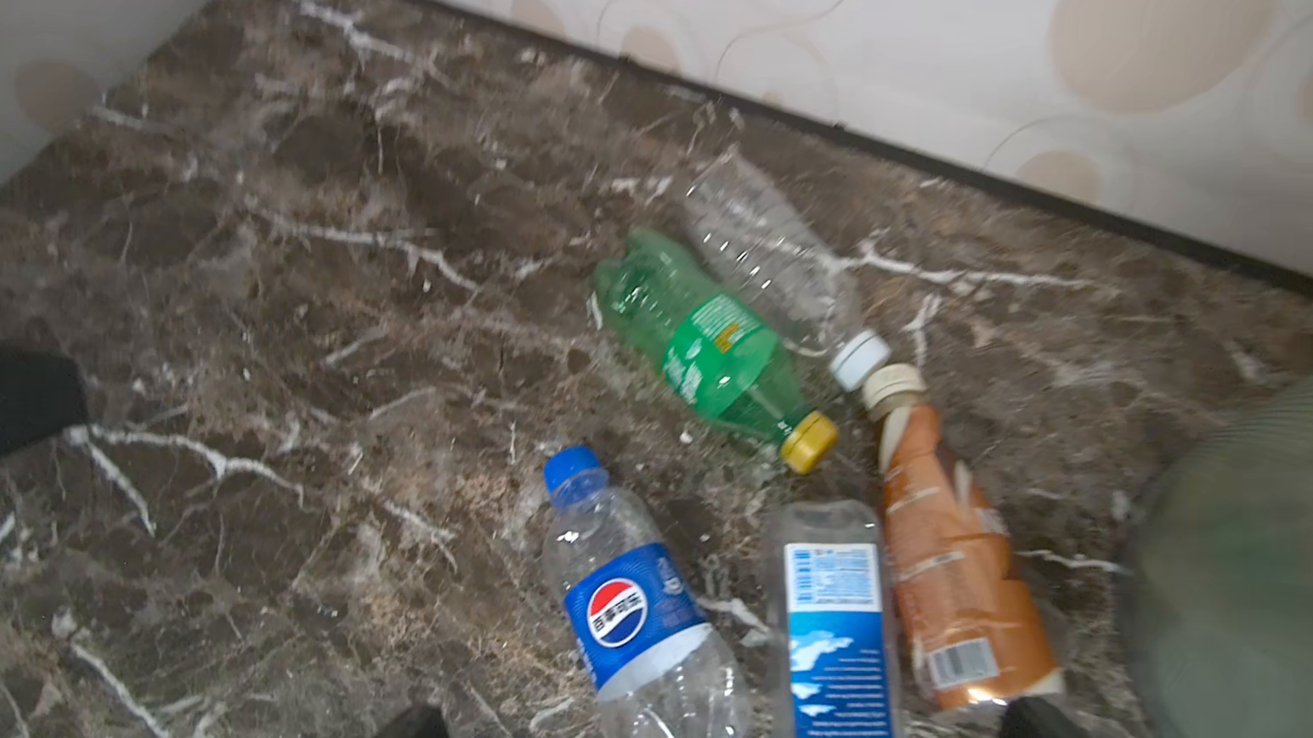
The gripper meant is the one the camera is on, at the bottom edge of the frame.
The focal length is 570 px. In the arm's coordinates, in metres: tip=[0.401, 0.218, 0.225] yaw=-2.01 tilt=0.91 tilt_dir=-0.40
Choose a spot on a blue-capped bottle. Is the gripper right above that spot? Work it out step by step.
Blue-capped bottle: at (671, 689)
Where the gripper would land: (737, 709)
Error right in the image: about -0.027 m
Error up in the image: about 0.007 m
Image right, in the arm's axes = (cos(yaw), sin(yaw)) = (cos(-2.01), sin(-2.01)) = (-0.425, -0.905)
Image up, in the arm's axes = (-sin(yaw), cos(yaw)) = (0.905, -0.425)
Move = error right * image right + error up * image up = -0.027 * (-0.425, -0.905) + 0.007 * (0.905, -0.425) = (0.018, 0.021) m
Target = tip + move = (0.401, 0.218) + (0.018, 0.021) = (0.419, 0.239) m
Length of the move = sqrt(0.018^2 + 0.021^2) = 0.028 m
Lined up (within 0.02 m)? 0.028 >= 0.02, so no
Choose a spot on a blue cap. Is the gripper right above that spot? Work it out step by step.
Blue cap: at (575, 462)
Where the gripper would land: (737, 709)
Error right in the image: about -0.083 m
Error up in the image: about 0.109 m
Image right, in the arm's axes = (cos(yaw), sin(yaw)) = (cos(-2.01), sin(-2.01)) = (-0.425, -0.905)
Image up, in the arm's axes = (-sin(yaw), cos(yaw)) = (0.905, -0.425)
Move = error right * image right + error up * image up = -0.083 * (-0.425, -0.905) + 0.109 * (0.905, -0.425) = (0.134, 0.029) m
Target = tip + move = (0.401, 0.218) + (0.134, 0.029) = (0.535, 0.247) m
Length of the move = sqrt(0.134^2 + 0.029^2) = 0.137 m
Lined up (within 0.02 m)? 0.137 >= 0.02, so no
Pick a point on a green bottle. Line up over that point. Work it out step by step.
Green bottle: at (705, 341)
Where the gripper would land: (737, 709)
Error right in the image: about -0.014 m
Error up in the image: about 0.159 m
Image right, in the arm's axes = (cos(yaw), sin(yaw)) = (cos(-2.01), sin(-2.01)) = (-0.425, -0.905)
Image up, in the arm's axes = (-sin(yaw), cos(yaw)) = (0.905, -0.425)
Move = error right * image right + error up * image up = -0.014 * (-0.425, -0.905) + 0.159 * (0.905, -0.425) = (0.150, -0.055) m
Target = tip + move = (0.401, 0.218) + (0.150, -0.055) = (0.551, 0.163) m
Length of the move = sqrt(0.150^2 + (-0.055)^2) = 0.160 m
Lined up before the move (within 0.02 m)? 0.160 >= 0.02, so no
